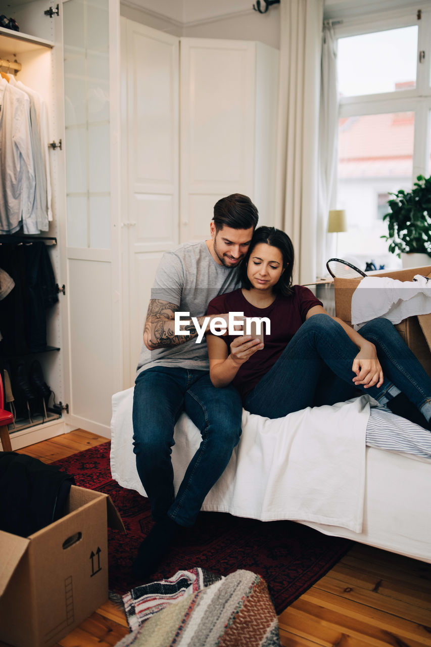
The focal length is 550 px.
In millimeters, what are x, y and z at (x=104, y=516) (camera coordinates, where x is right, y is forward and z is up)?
(-308, 1546, -537)

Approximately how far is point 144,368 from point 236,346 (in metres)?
0.47

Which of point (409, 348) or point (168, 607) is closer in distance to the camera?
point (168, 607)

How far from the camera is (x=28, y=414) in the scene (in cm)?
304

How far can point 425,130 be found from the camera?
356 cm

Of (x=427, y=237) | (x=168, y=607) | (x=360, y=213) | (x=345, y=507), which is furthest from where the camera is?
(x=360, y=213)

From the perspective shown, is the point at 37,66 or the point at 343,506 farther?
the point at 37,66

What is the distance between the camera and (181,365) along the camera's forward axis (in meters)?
2.00

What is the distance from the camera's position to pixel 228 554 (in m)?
1.81

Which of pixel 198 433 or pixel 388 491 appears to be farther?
pixel 198 433

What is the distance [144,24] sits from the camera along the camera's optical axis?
3713 millimetres

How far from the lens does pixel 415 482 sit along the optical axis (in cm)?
154

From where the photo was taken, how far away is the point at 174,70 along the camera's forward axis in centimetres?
332

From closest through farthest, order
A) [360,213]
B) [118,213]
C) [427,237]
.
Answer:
[118,213]
[427,237]
[360,213]

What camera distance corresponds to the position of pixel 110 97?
2.62m

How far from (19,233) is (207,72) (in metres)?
1.49

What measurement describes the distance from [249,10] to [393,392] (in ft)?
10.2

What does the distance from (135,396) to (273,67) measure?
263 cm

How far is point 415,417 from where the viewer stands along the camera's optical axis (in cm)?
173

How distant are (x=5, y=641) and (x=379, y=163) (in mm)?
3432

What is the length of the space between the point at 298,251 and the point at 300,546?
2.19 m

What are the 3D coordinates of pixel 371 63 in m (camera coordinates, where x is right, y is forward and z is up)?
(1.03, 3.68, 1.72)

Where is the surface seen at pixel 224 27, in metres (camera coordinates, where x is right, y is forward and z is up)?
(0.06, 3.91, 2.08)
